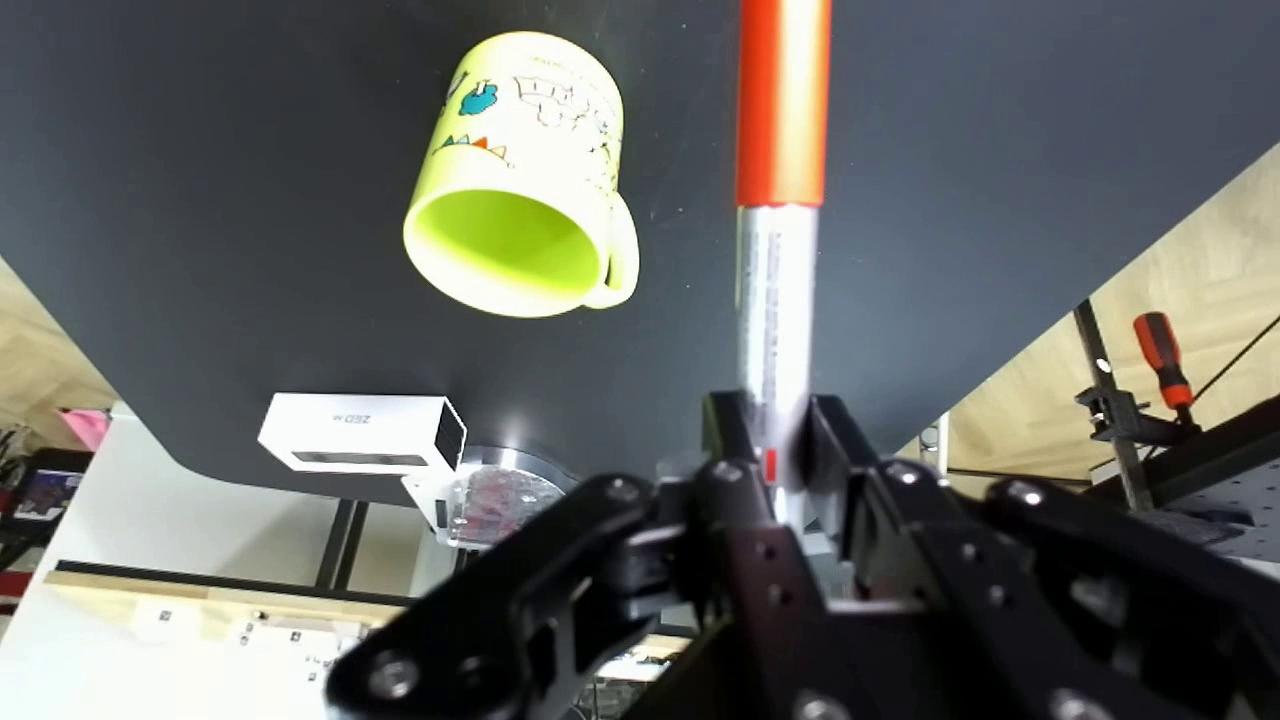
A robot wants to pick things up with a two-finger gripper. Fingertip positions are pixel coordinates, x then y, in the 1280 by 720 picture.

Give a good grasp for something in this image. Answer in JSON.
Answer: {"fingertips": [[414, 150], [626, 208]]}

